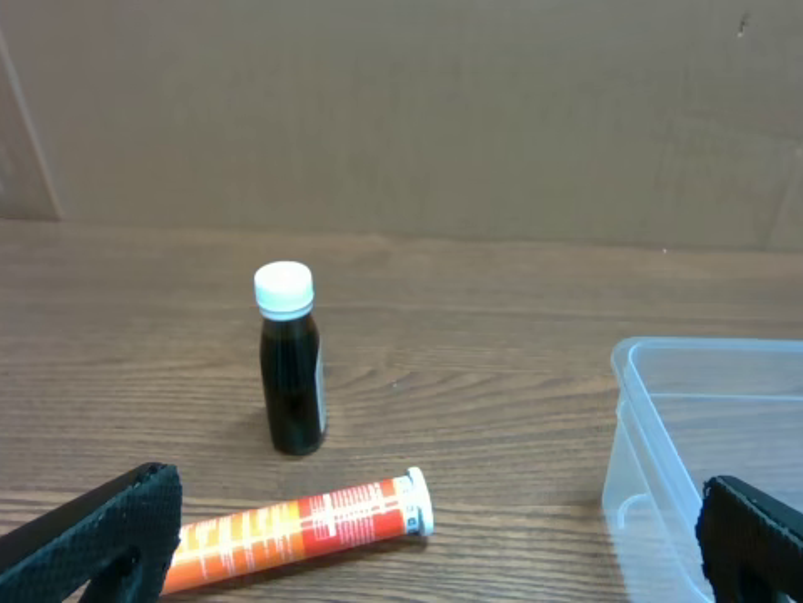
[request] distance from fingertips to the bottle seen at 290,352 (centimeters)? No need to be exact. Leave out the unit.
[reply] 21
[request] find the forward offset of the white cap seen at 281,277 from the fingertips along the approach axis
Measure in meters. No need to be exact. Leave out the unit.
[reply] 0.19
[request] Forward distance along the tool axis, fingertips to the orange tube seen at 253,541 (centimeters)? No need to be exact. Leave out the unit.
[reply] 10
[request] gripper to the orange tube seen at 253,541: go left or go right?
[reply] left
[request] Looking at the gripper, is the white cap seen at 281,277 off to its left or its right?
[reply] left
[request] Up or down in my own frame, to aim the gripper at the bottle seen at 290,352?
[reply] down
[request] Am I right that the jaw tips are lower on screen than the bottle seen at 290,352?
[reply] yes
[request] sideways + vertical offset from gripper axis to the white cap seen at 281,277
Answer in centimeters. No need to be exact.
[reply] left by 8, then down by 4
